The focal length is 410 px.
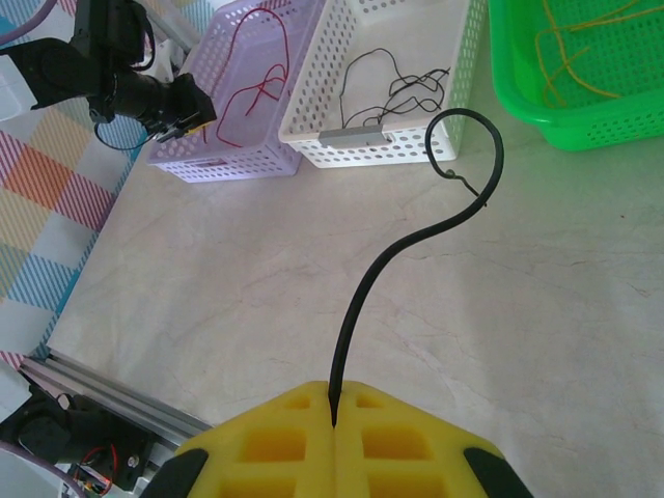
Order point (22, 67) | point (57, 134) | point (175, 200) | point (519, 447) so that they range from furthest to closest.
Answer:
1. point (57, 134)
2. point (175, 200)
3. point (22, 67)
4. point (519, 447)

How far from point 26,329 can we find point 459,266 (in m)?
0.776

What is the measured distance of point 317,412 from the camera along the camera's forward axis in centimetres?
7.6

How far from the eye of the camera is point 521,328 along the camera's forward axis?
35.6 centimetres

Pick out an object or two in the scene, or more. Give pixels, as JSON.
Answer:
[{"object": "black cable", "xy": [349, 327]}]

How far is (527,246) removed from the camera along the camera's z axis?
382 mm

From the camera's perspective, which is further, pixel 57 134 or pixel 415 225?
pixel 57 134

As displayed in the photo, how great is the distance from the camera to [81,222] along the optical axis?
812 mm

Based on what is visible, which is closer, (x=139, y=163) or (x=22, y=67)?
(x=22, y=67)

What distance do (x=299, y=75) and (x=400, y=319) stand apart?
1.094ft

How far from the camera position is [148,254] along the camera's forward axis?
68.0 centimetres

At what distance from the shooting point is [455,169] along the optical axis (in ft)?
1.484

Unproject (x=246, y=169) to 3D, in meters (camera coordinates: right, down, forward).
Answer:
(-0.117, -0.117, 0.590)

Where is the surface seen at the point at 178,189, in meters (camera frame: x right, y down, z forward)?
(-0.260, -0.107, 0.714)

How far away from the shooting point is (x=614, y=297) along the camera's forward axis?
1.086 ft

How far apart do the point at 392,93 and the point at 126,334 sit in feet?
1.734

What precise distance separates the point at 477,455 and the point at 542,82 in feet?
1.555

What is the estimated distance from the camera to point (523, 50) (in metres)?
0.405
